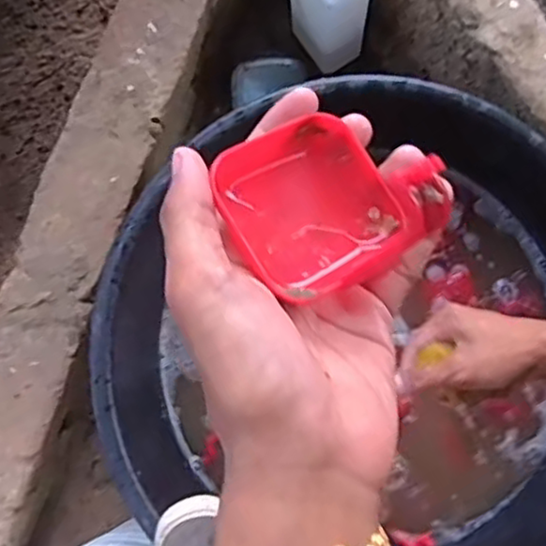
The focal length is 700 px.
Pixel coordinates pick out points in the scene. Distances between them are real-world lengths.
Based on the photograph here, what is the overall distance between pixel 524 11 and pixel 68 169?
531mm

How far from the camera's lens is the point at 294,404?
0.215 m

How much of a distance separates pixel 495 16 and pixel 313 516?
64.8 cm

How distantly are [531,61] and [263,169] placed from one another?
551mm

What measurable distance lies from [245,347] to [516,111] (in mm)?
613

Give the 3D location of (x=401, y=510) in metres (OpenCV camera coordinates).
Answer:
(0.140, 0.254, 0.760)

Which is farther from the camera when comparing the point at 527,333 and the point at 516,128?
the point at 516,128

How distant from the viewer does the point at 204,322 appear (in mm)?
218

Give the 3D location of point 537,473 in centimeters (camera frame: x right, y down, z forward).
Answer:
(29.0, 21.8, 76.2)

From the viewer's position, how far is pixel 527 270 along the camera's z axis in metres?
0.796

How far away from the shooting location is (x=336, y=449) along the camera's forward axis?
0.731 feet

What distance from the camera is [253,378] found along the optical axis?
211 mm

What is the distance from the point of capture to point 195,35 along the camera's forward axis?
82.6cm

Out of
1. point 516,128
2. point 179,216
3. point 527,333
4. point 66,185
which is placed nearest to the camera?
point 179,216

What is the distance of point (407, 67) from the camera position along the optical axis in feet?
3.068

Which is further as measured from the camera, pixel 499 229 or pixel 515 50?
pixel 499 229

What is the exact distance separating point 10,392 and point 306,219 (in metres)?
0.588

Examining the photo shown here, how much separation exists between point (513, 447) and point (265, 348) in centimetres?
64.4

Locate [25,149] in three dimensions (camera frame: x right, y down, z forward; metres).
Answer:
(-0.344, -0.174, 0.988)

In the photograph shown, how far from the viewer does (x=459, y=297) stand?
0.796 m

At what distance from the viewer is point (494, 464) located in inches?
30.40

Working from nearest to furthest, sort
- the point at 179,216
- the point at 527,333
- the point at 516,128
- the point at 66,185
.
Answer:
the point at 179,216 → the point at 527,333 → the point at 516,128 → the point at 66,185
